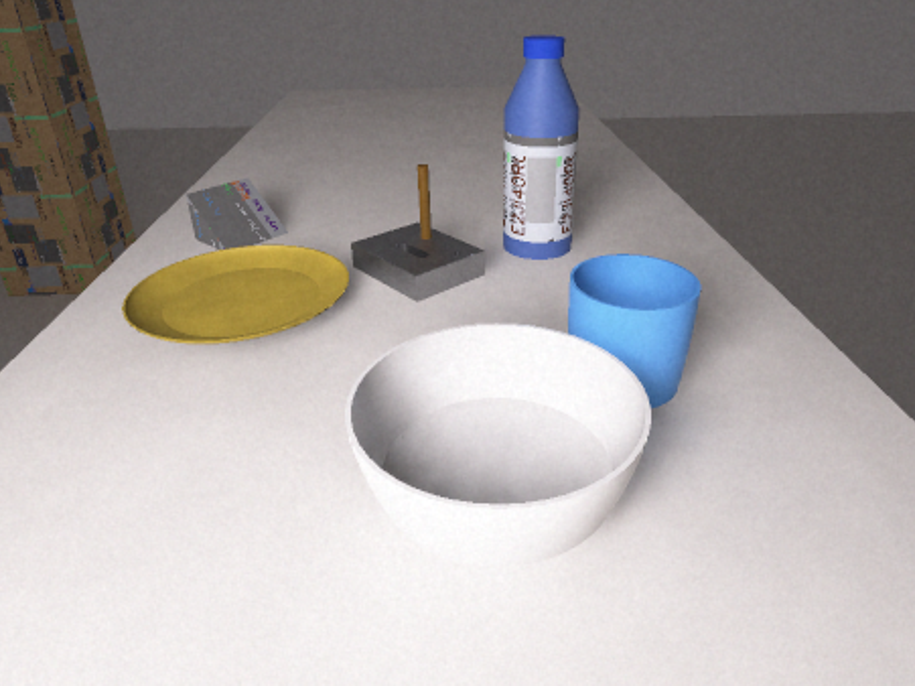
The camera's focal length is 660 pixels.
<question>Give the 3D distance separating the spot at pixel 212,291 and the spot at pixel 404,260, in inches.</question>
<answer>5.6</answer>
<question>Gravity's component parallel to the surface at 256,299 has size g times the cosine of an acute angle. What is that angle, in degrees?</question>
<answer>90</answer>
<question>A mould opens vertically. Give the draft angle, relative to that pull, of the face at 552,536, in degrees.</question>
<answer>16</answer>
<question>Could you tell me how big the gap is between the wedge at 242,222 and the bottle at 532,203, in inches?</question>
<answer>7.6</answer>
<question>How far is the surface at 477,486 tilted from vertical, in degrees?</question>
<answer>90</answer>
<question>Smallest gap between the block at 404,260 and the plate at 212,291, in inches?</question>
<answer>0.6</answer>
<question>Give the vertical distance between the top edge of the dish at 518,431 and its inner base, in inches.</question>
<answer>1.6</answer>
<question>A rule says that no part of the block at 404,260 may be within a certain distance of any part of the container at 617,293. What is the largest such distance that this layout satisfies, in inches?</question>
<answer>4.9</answer>
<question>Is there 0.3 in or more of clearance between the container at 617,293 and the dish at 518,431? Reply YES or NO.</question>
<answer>NO</answer>
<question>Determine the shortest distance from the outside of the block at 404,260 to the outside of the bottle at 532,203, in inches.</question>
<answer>1.7</answer>
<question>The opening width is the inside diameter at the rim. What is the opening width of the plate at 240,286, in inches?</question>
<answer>5.8</answer>
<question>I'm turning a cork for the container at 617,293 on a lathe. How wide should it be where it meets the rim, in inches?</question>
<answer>2.6</answer>
